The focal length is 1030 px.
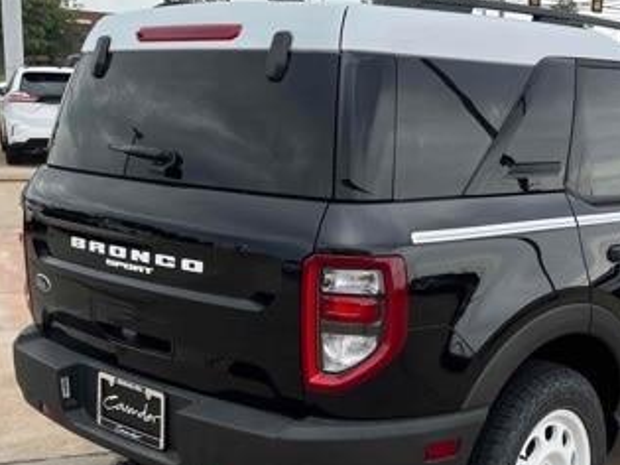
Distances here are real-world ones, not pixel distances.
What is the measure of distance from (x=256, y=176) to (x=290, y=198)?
0.16 m

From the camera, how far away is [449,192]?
293 cm

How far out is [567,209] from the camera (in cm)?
324

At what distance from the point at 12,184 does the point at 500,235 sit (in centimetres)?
1215

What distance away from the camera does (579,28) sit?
3.66 meters

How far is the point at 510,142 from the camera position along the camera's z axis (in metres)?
3.16

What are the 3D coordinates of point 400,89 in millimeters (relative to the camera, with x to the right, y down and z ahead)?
(254, -396, 2890)

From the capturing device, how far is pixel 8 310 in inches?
281

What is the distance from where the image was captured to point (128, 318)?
10.6ft

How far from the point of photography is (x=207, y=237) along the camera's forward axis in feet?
9.64

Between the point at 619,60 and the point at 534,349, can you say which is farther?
the point at 619,60

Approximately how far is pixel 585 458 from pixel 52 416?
1820mm

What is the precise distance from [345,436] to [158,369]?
711 mm

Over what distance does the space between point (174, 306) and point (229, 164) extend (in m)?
0.44

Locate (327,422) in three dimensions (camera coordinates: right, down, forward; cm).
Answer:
(5, 51, 275)

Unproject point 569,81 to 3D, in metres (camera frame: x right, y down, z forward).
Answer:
(0.86, -0.50, 3.40)

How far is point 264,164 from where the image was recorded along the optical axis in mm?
2956

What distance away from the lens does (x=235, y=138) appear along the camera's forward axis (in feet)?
10.0

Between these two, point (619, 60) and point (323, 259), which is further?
point (619, 60)

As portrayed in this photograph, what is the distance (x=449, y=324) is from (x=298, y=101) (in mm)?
748
